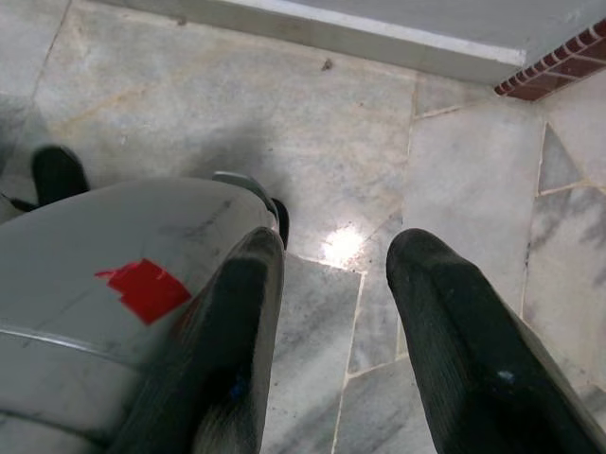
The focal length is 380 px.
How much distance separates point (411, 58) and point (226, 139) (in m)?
0.300

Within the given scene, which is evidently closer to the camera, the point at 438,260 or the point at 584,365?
the point at 438,260

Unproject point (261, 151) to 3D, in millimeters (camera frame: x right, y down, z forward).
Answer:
(-63, -113, 596)

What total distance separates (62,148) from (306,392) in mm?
544

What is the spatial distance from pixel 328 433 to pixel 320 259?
0.927 feet

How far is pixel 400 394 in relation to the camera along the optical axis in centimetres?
60.9

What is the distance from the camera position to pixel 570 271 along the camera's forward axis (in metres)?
0.602

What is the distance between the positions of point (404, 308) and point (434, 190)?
1.785 feet

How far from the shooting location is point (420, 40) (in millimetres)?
505

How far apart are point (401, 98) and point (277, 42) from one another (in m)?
0.208

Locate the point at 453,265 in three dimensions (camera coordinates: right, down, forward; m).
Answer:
(0.029, 0.008, 0.073)

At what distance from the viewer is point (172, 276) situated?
0.361 ft

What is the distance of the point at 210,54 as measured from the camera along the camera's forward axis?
0.586m

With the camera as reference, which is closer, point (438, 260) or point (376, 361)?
point (438, 260)

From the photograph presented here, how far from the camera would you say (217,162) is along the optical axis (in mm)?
598

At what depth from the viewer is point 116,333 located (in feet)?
0.300

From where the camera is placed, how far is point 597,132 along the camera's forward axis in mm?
590

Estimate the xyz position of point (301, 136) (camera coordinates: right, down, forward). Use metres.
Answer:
(-0.001, -0.136, 0.594)

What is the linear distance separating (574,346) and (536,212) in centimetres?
22.4

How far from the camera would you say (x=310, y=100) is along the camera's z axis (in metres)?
0.589

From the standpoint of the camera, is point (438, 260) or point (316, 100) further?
point (316, 100)
